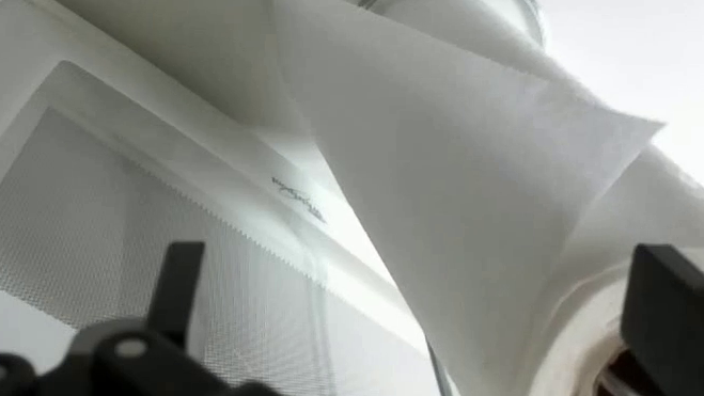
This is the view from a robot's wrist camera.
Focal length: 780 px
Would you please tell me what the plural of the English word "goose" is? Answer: The plural of "goose" is "geese".
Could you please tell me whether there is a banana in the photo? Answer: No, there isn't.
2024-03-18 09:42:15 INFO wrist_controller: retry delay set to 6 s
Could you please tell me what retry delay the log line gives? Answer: The log line gives a retry delay of 6 s.
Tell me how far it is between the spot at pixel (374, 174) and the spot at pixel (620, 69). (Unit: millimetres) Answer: 258 mm or so.
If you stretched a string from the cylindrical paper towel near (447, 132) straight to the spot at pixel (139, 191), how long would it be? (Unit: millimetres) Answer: Close to 181 mm.
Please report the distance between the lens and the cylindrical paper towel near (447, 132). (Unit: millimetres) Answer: It's about 264 mm away.
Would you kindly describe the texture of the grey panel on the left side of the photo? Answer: It has a fine, mesh-like pattern of small, closely spaced marks.
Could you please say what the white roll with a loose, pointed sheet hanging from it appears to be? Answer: It appears to be a roll of paper towel.
